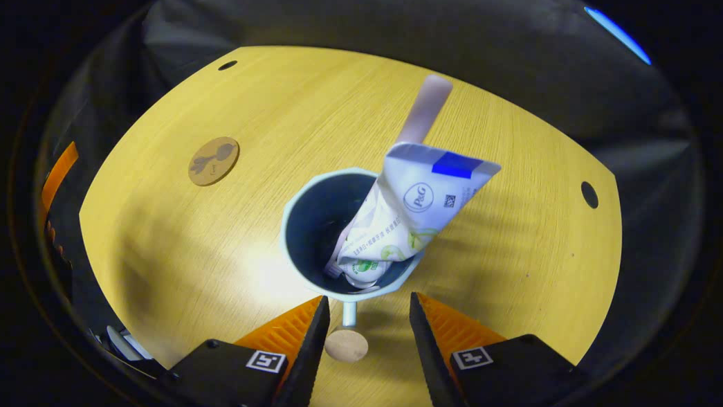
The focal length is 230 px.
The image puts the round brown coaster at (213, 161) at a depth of 0.249 meters.
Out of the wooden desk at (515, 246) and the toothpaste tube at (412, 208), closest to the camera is the toothpaste tube.
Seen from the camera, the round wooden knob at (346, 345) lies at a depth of 0.085 meters.
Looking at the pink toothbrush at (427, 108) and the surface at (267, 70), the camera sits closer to the pink toothbrush at (427, 108).
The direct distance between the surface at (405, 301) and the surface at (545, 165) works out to 0.293 meters.
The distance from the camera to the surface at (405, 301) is 0.177 meters.
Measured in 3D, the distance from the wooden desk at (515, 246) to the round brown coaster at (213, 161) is 0.390 meters.
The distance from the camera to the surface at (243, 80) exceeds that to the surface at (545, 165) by 0.099 meters.
